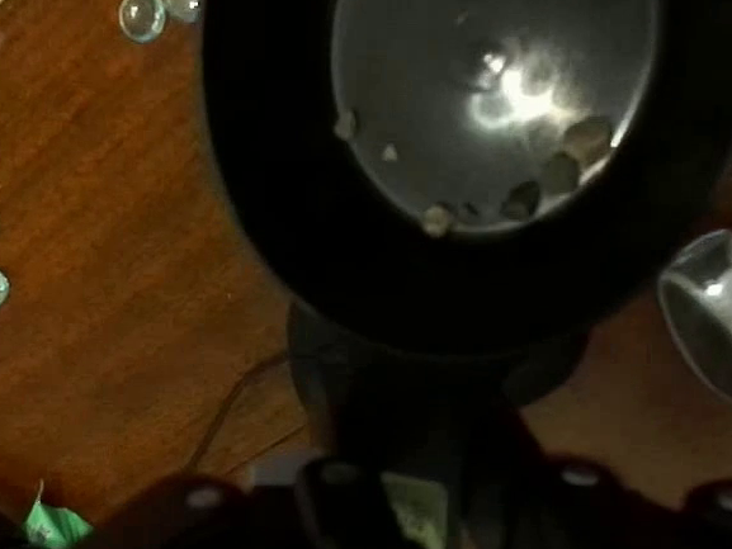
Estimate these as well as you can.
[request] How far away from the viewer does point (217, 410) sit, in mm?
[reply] 382 mm
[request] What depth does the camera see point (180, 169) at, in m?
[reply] 0.382 m
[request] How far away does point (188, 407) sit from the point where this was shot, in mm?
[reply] 387 mm
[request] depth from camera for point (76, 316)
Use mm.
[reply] 403 mm
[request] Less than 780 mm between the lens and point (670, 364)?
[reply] yep
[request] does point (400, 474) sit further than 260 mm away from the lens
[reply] nope
